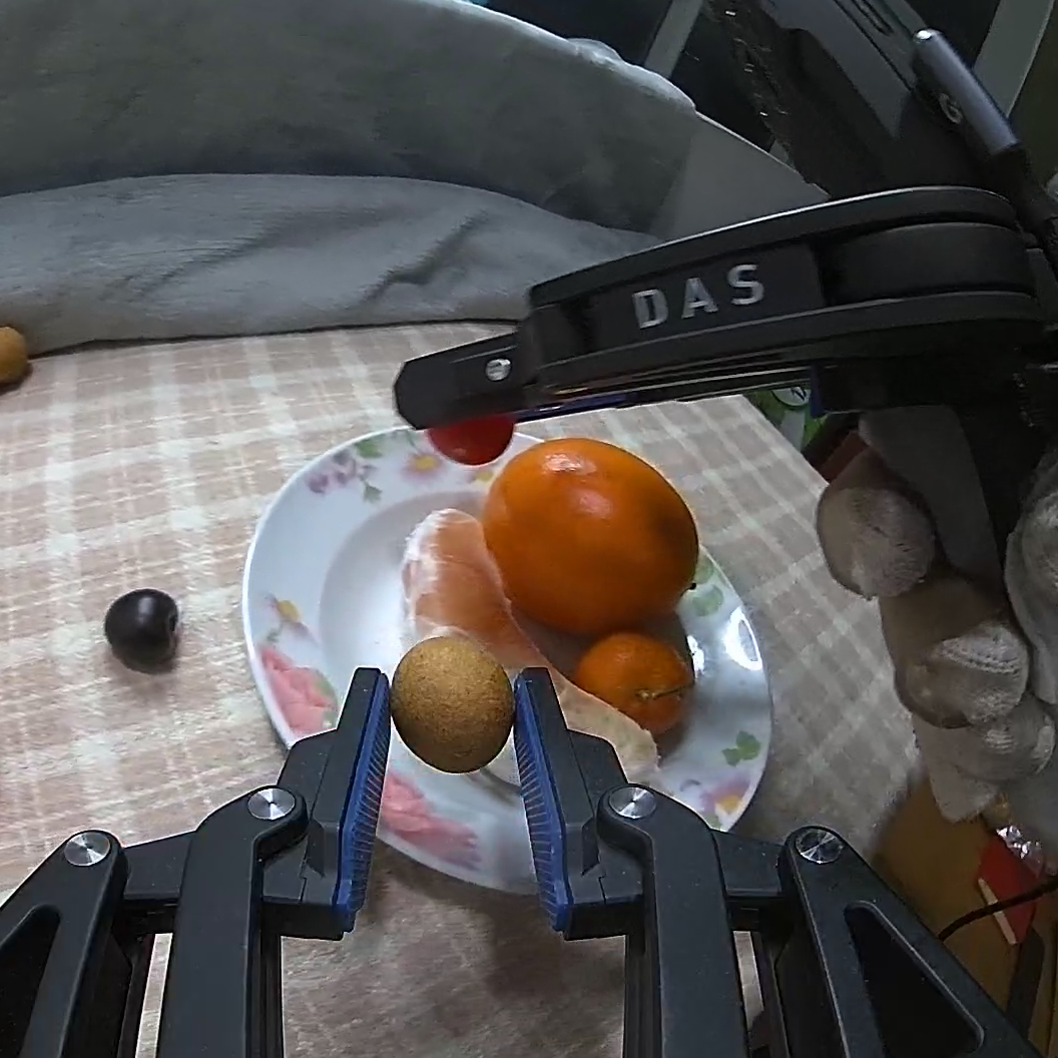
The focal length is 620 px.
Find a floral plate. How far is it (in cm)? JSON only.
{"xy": [322, 591], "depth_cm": 18.6}
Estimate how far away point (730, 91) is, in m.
1.259
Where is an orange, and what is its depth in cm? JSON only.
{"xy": [589, 537], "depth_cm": 18.4}
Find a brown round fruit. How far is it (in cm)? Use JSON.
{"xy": [450, 686], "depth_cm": 11.2}
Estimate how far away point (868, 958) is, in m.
0.048
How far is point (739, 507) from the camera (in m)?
0.334
